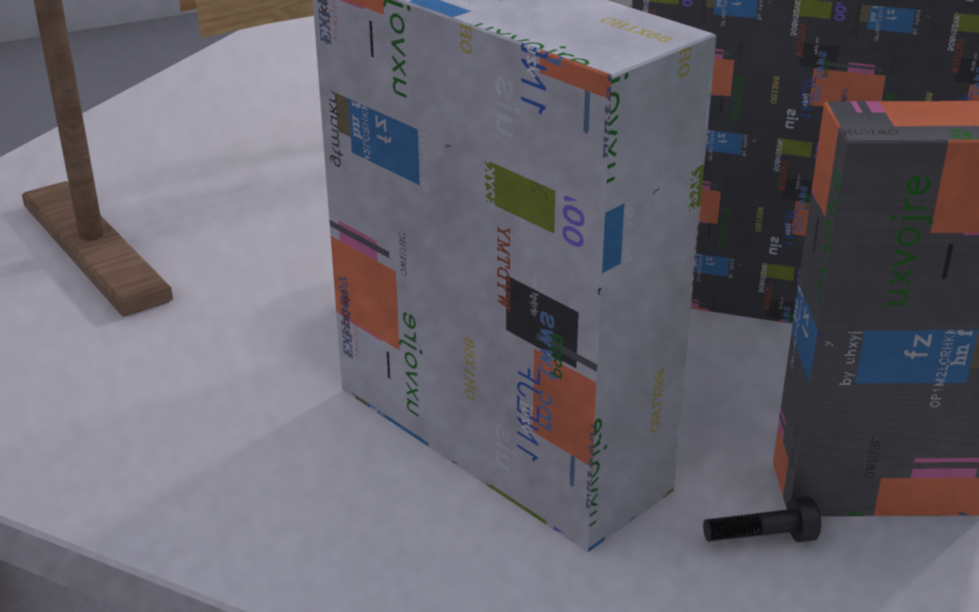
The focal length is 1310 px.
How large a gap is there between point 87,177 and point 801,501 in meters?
0.44

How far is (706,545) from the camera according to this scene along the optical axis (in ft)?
1.84

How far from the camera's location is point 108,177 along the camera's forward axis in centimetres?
86.2

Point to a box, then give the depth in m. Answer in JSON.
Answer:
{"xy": [519, 238], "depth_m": 0.511}

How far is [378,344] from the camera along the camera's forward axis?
61.6 cm

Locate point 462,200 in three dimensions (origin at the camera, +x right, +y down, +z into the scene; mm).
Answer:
(-11, -43, 528)

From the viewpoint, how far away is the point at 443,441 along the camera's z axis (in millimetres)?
607

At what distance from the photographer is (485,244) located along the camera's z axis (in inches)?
20.78

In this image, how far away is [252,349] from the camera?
2.264 ft

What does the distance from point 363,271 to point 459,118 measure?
0.384ft

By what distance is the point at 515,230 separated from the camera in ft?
1.68

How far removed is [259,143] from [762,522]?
0.49 meters

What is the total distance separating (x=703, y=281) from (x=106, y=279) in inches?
12.97

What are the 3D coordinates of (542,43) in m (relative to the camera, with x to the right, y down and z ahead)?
(0.019, -0.094, 0.469)

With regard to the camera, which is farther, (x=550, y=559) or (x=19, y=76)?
(x=19, y=76)

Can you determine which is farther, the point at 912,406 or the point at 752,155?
the point at 752,155

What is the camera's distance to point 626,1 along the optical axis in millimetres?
1101
